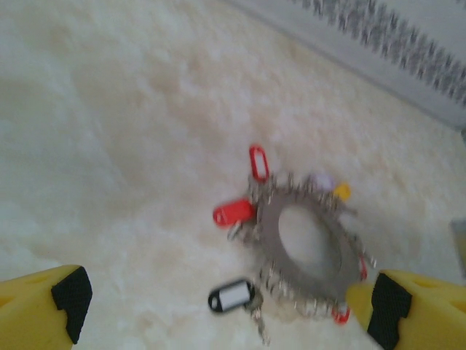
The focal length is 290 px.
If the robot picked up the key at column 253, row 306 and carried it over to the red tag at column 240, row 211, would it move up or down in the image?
up
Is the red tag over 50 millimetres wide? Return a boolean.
false
